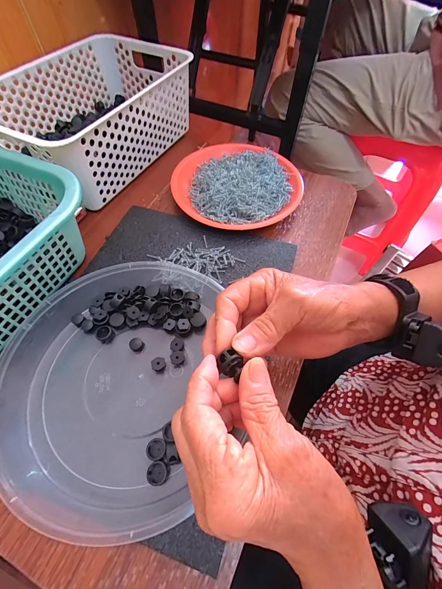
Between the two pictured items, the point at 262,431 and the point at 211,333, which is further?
the point at 211,333

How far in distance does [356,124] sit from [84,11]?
1.913 ft

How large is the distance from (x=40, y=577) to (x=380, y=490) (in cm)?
28.2

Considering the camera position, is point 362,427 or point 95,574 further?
point 362,427

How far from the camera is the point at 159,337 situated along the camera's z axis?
0.293 m

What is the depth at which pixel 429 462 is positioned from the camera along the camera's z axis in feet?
0.660

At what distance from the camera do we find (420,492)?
196 millimetres

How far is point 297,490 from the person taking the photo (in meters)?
0.125

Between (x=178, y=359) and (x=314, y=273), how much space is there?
0.702 ft

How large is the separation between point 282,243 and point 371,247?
0.681 meters

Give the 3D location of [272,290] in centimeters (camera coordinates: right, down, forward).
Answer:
(4.0, -0.3, 20.8)

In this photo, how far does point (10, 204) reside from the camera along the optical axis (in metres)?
0.355

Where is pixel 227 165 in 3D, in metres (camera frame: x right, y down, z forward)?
(0.010, -0.203, 0.419)

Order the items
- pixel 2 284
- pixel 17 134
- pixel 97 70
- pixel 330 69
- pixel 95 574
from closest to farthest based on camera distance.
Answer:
pixel 95 574 < pixel 2 284 < pixel 17 134 < pixel 97 70 < pixel 330 69

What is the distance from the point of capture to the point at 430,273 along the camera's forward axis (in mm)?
276

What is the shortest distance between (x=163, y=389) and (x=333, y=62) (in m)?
0.707

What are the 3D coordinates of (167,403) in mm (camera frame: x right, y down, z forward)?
(-52, 105, 258)

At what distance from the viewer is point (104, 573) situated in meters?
0.203

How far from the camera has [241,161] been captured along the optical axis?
1.362 feet

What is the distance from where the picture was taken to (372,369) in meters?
0.337

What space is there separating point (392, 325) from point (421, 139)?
0.581 metres

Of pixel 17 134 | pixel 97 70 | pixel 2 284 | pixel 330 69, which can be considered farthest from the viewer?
pixel 330 69

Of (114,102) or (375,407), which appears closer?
(375,407)
